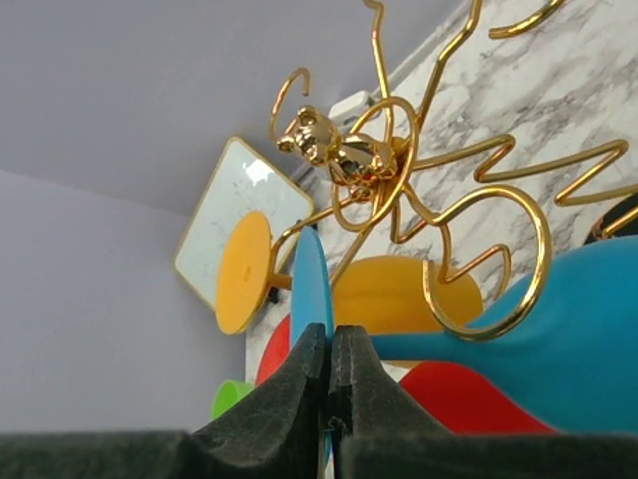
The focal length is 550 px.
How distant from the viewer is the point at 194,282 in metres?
1.06

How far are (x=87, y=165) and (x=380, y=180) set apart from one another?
2.903ft

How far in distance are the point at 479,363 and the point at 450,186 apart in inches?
20.17

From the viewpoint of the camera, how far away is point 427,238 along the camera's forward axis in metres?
0.67

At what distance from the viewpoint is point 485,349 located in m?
0.17

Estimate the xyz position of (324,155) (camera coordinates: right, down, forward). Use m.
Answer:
(0.003, -0.037, 0.245)

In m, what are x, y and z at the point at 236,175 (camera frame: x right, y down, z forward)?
(-0.142, -0.111, 0.977)

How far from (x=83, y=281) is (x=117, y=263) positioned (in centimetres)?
7.3

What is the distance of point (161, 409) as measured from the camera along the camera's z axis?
948 mm

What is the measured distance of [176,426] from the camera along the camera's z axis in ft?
3.11

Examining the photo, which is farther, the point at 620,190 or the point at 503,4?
the point at 503,4

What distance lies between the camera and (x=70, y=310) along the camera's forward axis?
3.115 feet

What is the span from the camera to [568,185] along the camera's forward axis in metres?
0.51

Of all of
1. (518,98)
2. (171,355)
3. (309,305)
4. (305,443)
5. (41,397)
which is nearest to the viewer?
(305,443)

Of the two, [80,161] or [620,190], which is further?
[80,161]

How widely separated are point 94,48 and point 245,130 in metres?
0.26

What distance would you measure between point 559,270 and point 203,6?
701 millimetres

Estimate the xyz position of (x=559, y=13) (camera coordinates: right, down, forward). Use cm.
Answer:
(25.7, -24.2, 57.9)

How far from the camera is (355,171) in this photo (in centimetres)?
25.5

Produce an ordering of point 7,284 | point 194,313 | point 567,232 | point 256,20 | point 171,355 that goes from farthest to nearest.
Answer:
point 194,313 > point 171,355 > point 7,284 > point 256,20 > point 567,232

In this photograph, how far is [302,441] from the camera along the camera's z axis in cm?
7.1

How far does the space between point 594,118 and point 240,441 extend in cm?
52.9

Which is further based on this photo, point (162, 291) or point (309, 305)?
point (162, 291)
